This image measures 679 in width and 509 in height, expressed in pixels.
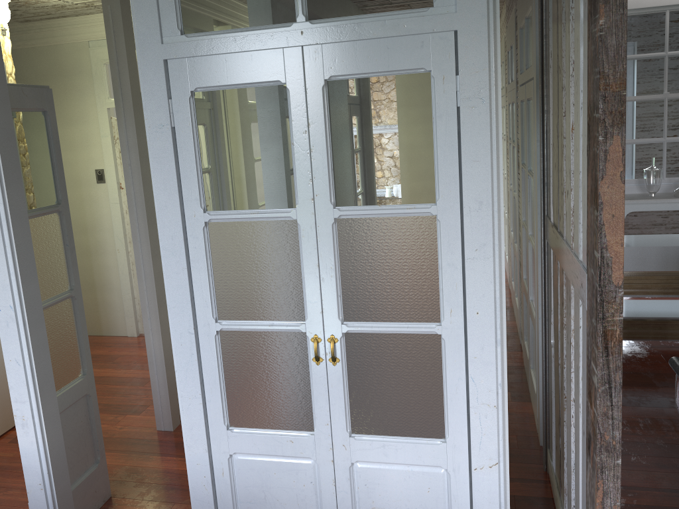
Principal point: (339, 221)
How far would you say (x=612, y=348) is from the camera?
1.69 metres

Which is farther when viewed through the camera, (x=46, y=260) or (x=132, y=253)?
(x=132, y=253)

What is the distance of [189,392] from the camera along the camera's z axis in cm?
235

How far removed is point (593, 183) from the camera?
169 cm

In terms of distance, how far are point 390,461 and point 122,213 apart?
4.09m

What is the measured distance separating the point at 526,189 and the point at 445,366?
201 cm

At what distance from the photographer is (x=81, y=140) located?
5.45 metres

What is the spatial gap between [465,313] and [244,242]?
0.85 m

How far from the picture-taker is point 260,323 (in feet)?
7.37

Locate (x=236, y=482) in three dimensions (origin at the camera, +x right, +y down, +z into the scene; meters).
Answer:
(-0.42, 1.07, 2.41)

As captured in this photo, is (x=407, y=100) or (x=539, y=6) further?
(x=539, y=6)

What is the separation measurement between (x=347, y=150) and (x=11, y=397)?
1838 mm

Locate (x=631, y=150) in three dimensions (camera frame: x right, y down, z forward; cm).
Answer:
(227, -56, 457)

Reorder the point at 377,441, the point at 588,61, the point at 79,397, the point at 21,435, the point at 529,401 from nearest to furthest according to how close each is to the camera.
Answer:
the point at 588,61, the point at 377,441, the point at 21,435, the point at 79,397, the point at 529,401

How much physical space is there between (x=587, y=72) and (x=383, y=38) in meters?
0.65

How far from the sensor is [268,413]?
7.59ft

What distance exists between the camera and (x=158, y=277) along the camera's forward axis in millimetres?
3716

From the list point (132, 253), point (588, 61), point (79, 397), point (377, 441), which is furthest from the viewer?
point (132, 253)

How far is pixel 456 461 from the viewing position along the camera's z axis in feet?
7.08

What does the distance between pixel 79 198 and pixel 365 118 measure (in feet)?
14.4

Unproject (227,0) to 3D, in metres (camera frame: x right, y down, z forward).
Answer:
(-0.39, -0.77, 2.05)

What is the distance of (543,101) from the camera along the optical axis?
2.82 m

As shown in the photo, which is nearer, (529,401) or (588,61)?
(588,61)
